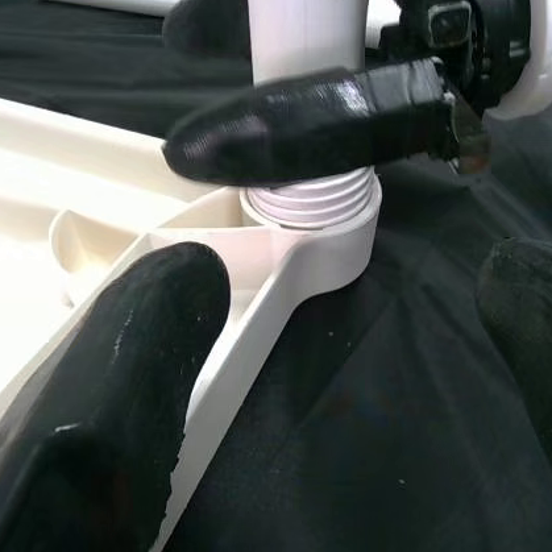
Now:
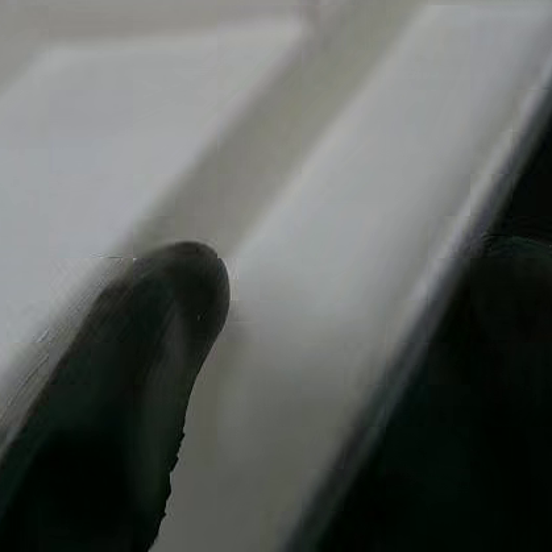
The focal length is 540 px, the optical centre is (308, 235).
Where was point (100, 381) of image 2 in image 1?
on the gripper
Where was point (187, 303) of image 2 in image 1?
on the gripper
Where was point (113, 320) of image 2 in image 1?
on the gripper
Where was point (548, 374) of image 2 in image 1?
on the gripper
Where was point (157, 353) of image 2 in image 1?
on the gripper
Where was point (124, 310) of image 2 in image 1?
on the gripper
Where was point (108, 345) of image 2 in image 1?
on the gripper
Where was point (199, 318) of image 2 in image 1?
on the gripper
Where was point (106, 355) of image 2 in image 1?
on the gripper
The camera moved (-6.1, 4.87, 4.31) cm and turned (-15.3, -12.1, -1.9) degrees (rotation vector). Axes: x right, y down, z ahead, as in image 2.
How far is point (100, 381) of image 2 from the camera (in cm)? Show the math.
Same point in image 1: it moves with the camera, so can't triangulate
Depth by eye: about 6.0 cm
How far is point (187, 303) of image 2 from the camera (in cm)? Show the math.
Same point in image 1: it moves with the camera, so can't triangulate
Depth by eye: about 8.2 cm
